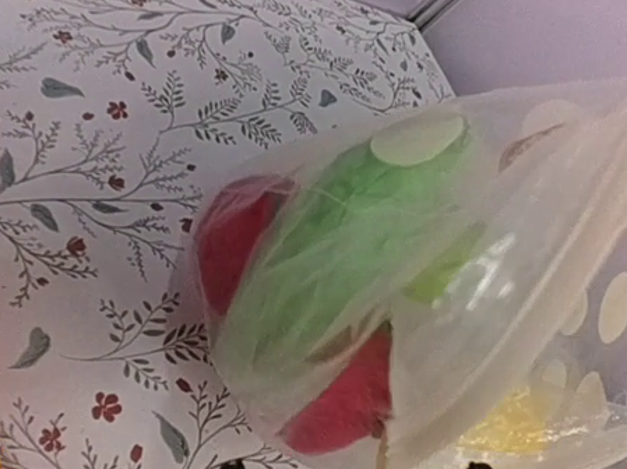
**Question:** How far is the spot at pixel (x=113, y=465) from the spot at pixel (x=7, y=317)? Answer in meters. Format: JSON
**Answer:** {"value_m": 0.095}

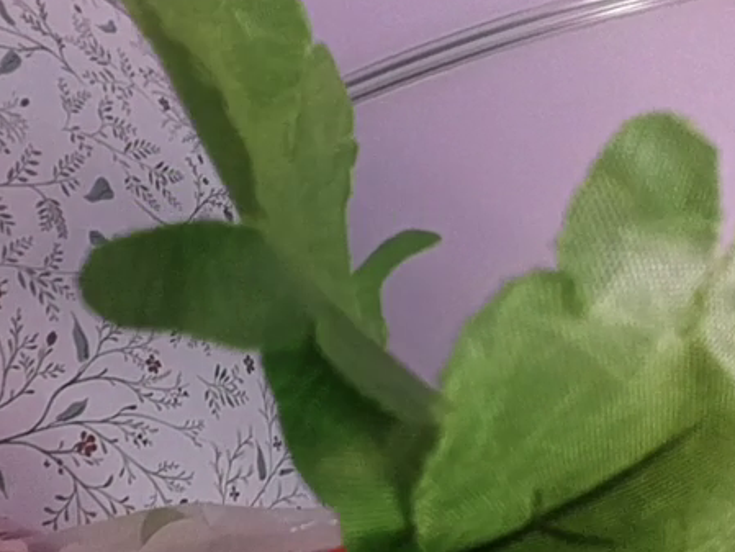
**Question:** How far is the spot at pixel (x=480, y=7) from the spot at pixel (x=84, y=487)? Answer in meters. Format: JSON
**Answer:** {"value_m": 0.619}

